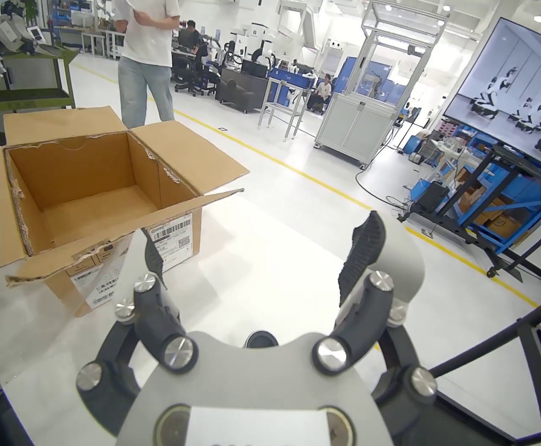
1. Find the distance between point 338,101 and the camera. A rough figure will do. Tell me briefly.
9 ft or so.
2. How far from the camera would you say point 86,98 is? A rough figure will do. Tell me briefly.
Maybe 9 ft.
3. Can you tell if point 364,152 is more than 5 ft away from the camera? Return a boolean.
true
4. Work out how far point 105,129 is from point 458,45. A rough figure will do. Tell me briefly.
Roughly 23 ft.
